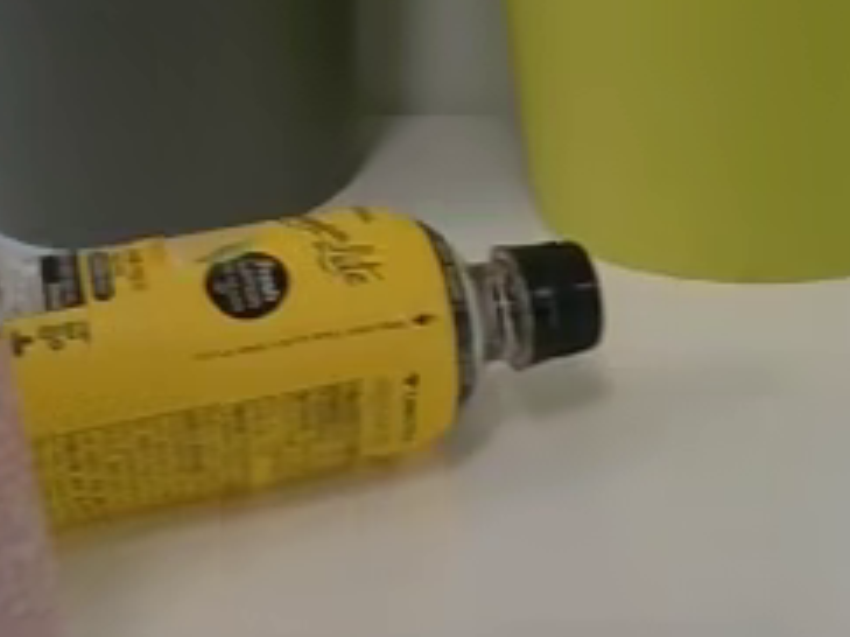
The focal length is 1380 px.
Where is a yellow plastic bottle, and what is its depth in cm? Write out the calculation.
Location: (141, 376)
Edge pixels: (285, 221), (335, 475)
Apparent size = sqrt((335 - 285)**2 + (475 - 221)**2) = 259 px
Physical size ~ 6.4 cm
Depth = focal length * physical size / apparent size = 1380 * 6.4 / 259 = 34.1 cm
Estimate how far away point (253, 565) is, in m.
0.318
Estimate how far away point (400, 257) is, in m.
0.333
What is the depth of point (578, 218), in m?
0.476
